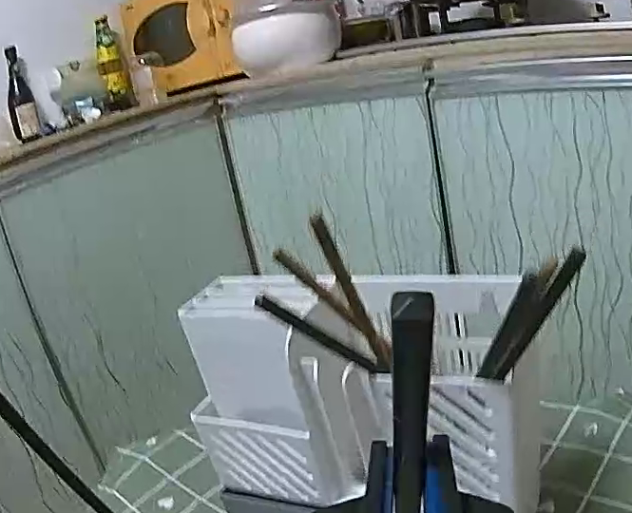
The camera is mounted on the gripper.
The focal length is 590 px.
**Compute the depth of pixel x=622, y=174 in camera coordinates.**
around 60.8 cm

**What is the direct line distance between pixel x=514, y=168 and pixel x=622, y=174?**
around 14.3 cm

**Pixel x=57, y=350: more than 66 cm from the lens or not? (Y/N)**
Y

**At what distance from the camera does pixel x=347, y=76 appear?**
around 83.5 cm

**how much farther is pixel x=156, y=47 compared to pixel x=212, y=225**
around 26.9 cm

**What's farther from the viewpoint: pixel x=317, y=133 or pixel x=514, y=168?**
pixel x=317, y=133

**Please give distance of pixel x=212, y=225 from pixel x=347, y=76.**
around 40.1 cm

